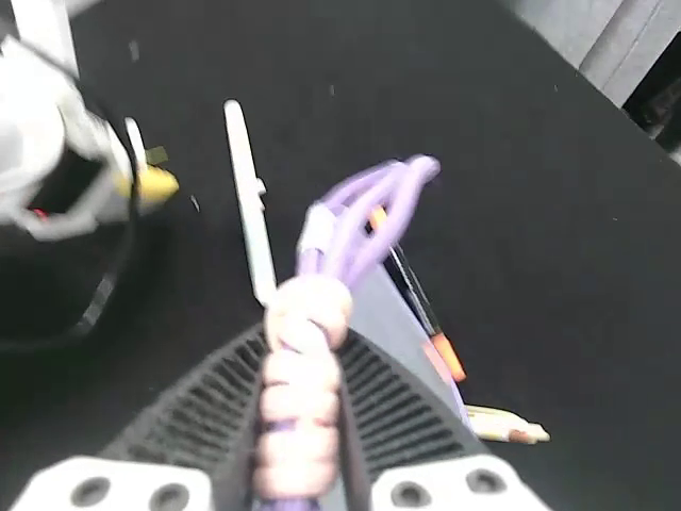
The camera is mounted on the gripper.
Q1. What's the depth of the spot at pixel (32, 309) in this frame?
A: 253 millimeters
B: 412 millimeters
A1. A: 253 millimeters

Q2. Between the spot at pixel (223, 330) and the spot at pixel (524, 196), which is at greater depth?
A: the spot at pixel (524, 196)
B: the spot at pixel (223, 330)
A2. A: the spot at pixel (524, 196)

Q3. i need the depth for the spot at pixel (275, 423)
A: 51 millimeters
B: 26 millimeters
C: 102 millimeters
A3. C: 102 millimeters

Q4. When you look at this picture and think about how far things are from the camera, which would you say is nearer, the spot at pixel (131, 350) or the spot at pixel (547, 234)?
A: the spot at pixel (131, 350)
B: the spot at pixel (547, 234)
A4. A: the spot at pixel (131, 350)

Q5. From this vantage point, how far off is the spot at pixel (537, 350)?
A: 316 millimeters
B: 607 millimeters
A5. A: 316 millimeters

